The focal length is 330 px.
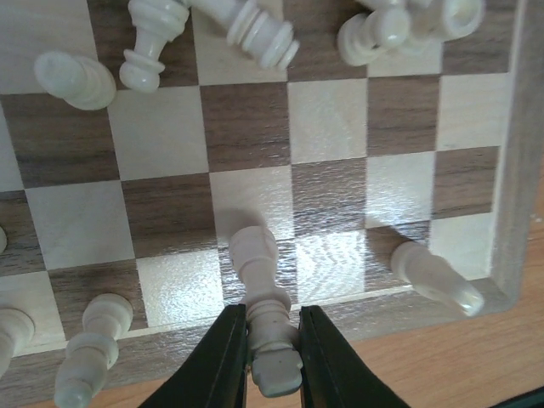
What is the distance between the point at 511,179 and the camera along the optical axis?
0.480ft

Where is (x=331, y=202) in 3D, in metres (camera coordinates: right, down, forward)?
(0.025, -0.001, 0.133)

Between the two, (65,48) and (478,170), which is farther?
(478,170)

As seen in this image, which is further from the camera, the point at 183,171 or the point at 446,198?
the point at 446,198

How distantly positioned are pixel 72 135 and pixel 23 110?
1.6 centimetres

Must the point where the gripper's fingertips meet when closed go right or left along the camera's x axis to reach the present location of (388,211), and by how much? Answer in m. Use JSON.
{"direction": "right", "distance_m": 0.049}

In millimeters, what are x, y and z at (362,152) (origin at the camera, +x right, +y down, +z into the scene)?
(36, -20, 130)

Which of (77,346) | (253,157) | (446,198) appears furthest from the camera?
(446,198)

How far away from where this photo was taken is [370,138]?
0.422 feet

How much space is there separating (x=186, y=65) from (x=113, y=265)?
2.99 inches

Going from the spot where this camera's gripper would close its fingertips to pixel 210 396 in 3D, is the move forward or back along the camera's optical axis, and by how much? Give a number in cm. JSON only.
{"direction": "back", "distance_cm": 4.1}

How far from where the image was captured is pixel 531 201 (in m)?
0.151

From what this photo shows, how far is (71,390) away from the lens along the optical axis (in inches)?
3.43

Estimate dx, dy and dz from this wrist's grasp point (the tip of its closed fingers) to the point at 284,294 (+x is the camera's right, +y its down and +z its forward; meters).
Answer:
(0.003, -0.009, 0.001)

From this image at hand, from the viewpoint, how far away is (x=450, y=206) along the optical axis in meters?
0.144

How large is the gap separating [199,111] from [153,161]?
0.023 metres

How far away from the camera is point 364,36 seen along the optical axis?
0.104 m

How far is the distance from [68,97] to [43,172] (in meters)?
0.036

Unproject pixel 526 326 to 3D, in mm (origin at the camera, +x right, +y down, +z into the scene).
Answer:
(161, 76, 206)

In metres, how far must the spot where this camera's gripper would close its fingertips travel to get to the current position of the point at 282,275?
0.043

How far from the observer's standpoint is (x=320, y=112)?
0.122 metres

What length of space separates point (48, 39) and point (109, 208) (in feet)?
0.182

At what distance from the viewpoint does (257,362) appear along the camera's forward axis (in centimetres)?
8.0

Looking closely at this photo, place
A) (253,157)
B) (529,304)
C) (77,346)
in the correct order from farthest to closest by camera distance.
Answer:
1. (529,304)
2. (253,157)
3. (77,346)

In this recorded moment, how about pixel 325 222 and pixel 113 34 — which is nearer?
pixel 113 34

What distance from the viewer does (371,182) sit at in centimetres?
13.4

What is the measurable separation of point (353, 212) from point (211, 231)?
2.26 inches
